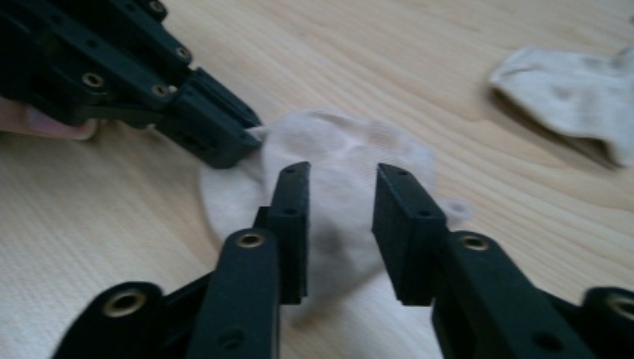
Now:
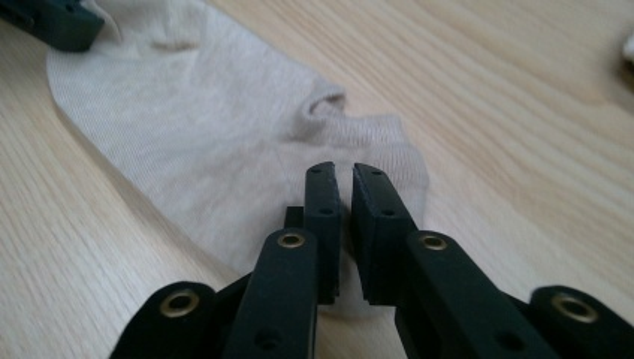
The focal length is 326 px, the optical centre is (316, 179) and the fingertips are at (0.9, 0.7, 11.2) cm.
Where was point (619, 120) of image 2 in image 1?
[493, 131]
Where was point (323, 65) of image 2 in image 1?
[266, 100]
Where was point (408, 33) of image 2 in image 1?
[334, 74]
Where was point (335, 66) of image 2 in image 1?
[276, 101]
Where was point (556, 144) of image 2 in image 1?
[448, 150]
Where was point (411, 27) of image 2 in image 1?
[336, 70]
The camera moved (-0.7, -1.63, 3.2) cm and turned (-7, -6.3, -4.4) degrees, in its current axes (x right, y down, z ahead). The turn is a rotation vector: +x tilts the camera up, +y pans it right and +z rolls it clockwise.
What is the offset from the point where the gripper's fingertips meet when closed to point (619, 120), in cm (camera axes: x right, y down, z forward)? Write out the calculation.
Same point in image 1: (493, 131)
Lens distortion: small
With the camera's turn undone = (493, 131) rotated by (7, 6.3, 4.4) degrees = (553, 101)
Shift in x = 553 - 619 = -66 px
Pixels from centre = 553 - 316 = 237 px
Depth = (focal length × move right - pixels from centre × move ahead) / shift = (326 × (-0.7) - 237 × 3.2) / (-66) = (-228.2 - 758.4) / (-66) = -986.6 / (-66) = 14.9 cm
Right of the camera ≈ 14.0 cm
Down from the camera ≈ -2.7 cm
Offset = (right, down, depth) - fingertips = (14.0, -2.7, 14.9) - (0.9, 0.7, 11.2) = (13.1, -3.4, 3.7) cm
Would closing now pinch that exact spot? no
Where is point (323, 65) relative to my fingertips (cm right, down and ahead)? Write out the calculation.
Same point in image 1: (266, 100)
Lens distortion: small
With the camera's turn undone = (266, 100) rotated by (7, 6.3, 4.4) degrees = (309, 55)
Shift in x = 309 - 323 = -14 px
Pixels from centre = 309 - 316 = -7 px
Depth = (focal length × move right - pixels from centre × move ahead) / shift = (326 × (-0.7) - (-7) × 3.2) / (-14) = (-228.2 - (-22.4)) / (-14) = -205.8 / (-14) = 14.7 cm
Right of the camera = (x - centre x) × depth / focal length = (323 - 316) × 14.7 / 326 = 0.3 cm
Down from the camera = (y - centre y) × depth / focal length = (65 - 179) × 14.7 / 326 = -5.1 cm
Offset = (right, down, depth) - fingertips = (0.3, -5.1, 14.7) - (0.9, 0.7, 11.2) = (-0.6, -5.8, 3.5) cm
Would closing now pinch that exact spot? no
